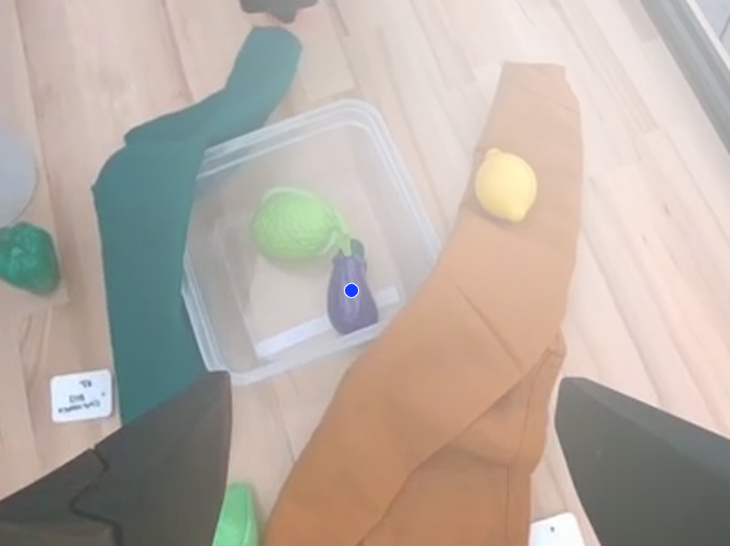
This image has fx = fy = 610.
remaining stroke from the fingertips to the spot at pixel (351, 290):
30.9 centimetres
